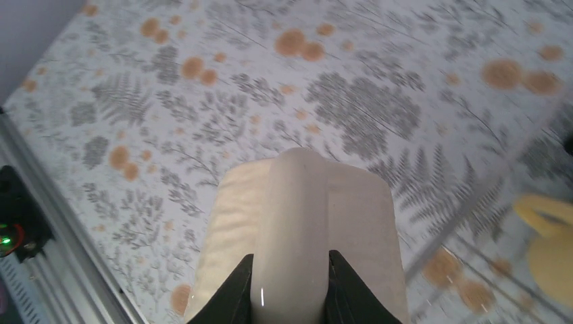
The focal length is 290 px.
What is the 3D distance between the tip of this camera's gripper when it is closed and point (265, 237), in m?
0.031

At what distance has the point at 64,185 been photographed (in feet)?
1.682

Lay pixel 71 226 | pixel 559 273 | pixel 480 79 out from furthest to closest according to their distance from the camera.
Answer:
pixel 71 226 → pixel 480 79 → pixel 559 273

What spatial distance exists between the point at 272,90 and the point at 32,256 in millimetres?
491

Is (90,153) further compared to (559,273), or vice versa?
(90,153)

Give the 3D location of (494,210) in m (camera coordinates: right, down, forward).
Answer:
(0.225, 0.051, 0.314)

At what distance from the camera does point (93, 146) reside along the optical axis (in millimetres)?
513

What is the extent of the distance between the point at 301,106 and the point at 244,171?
0.298 metres

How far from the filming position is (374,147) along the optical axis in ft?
1.206

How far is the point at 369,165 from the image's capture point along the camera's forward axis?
1.194 ft

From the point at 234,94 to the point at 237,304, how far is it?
1.369 ft

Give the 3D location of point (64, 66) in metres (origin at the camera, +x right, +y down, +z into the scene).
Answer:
(-0.457, -0.201, 0.588)

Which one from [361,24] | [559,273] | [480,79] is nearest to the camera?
[559,273]

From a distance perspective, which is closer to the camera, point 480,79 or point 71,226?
point 480,79

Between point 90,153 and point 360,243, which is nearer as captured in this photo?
point 360,243

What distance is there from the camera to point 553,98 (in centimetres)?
32.1

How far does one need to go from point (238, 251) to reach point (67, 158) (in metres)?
0.571

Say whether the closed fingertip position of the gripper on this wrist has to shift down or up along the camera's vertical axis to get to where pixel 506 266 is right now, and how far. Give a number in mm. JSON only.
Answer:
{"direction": "down", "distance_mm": 72}

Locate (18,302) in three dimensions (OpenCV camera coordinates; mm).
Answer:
(-445, 227, 476)

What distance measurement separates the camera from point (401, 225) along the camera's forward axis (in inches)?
13.29

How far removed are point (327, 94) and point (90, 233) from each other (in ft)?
1.441

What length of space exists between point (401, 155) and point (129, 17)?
568 millimetres

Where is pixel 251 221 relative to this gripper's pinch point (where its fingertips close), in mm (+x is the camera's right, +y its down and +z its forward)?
(-16, -12, 16)

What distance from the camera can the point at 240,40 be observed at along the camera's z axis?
469mm

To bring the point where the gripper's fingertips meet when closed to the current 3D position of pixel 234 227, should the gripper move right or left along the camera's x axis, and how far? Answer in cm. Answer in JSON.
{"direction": "left", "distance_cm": 2.3}

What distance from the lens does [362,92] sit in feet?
1.274

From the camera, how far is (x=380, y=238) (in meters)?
0.111
